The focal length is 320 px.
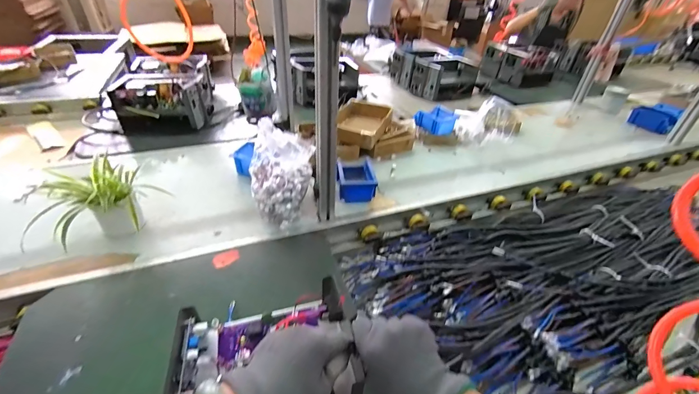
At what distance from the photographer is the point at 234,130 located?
1.267 meters

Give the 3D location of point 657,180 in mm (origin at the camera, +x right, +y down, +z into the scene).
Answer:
(1115, -58, 1157)

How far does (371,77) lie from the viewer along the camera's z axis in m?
1.839

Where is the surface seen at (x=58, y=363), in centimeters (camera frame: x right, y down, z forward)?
(-49.7, 28.4, 54.6)

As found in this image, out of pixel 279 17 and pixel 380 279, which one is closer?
pixel 380 279

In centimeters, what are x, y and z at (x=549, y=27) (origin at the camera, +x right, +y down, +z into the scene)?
(134.4, -113.6, 214.5)

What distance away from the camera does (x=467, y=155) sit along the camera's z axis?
3.859 feet

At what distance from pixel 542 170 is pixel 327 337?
1.012 metres

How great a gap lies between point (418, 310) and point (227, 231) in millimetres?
498

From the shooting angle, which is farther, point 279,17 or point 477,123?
point 477,123

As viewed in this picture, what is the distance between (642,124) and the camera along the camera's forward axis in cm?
136.3

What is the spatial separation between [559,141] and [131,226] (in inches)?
57.21

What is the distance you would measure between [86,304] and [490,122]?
1.367m

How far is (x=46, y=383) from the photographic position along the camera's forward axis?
20.79 inches

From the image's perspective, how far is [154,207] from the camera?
0.854m

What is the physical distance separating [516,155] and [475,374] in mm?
815

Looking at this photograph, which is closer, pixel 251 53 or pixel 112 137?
pixel 112 137

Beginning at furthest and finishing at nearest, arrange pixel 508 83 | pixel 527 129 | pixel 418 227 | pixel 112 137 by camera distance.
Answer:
1. pixel 508 83
2. pixel 527 129
3. pixel 112 137
4. pixel 418 227

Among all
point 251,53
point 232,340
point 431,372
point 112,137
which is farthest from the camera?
point 251,53

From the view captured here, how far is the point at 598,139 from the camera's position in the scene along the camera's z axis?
4.121 ft

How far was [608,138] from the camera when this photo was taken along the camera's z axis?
126.9cm

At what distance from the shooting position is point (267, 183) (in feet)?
2.548

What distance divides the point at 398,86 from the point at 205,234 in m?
1.326
